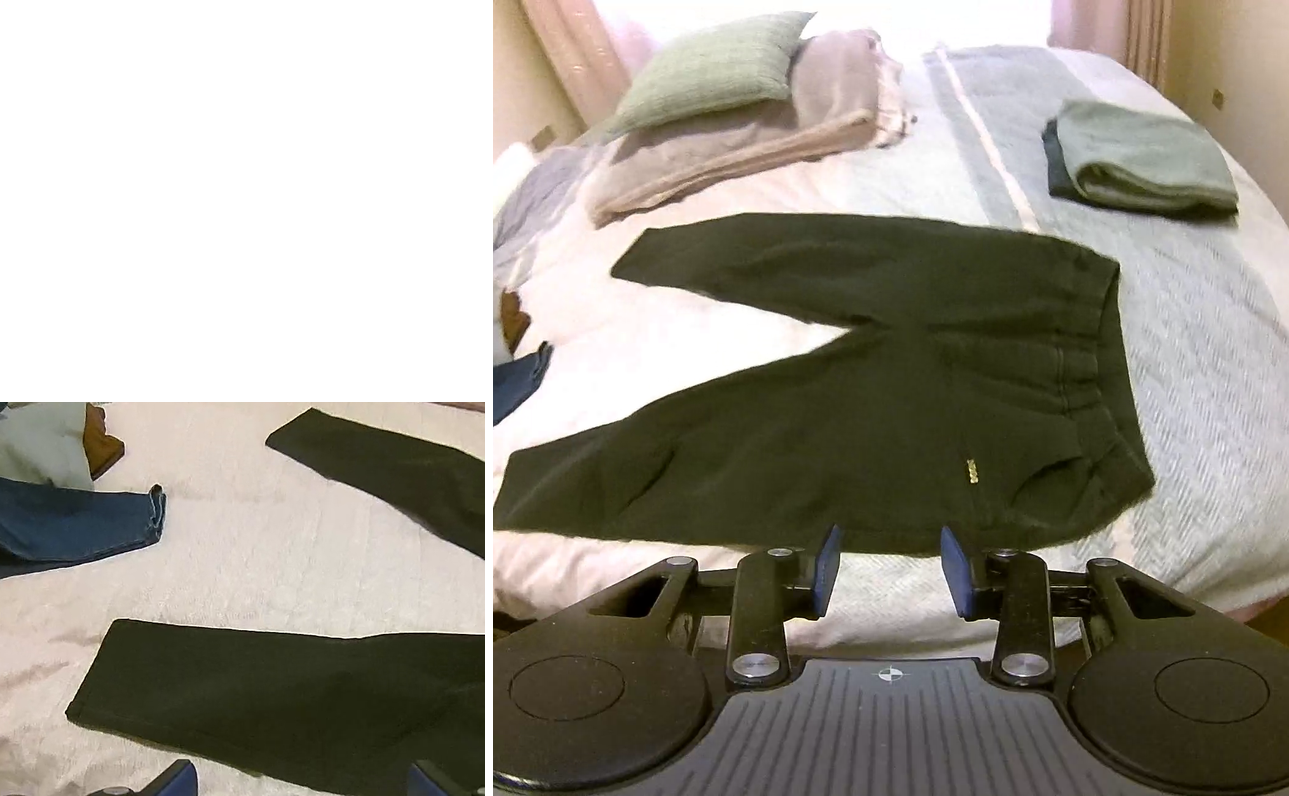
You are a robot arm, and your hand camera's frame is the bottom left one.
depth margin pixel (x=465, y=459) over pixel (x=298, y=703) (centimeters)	20.3
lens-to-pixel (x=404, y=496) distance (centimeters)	59.4
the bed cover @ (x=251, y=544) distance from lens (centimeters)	56.5
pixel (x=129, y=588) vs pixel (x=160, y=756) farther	pixel (x=129, y=588)
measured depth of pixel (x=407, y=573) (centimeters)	51.3
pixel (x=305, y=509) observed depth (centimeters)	59.4
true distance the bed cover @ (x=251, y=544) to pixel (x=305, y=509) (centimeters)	8.8
